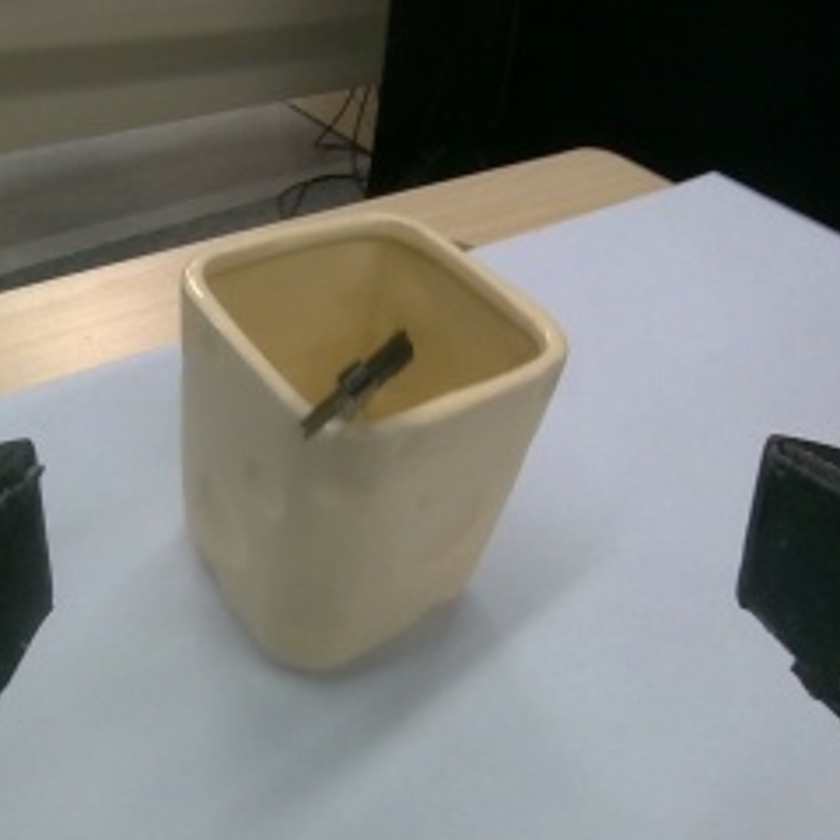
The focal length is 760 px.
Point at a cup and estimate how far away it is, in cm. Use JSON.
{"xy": [362, 435], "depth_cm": 15.9}
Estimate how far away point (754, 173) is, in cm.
100.0
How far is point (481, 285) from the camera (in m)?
0.21
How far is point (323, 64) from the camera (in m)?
1.66
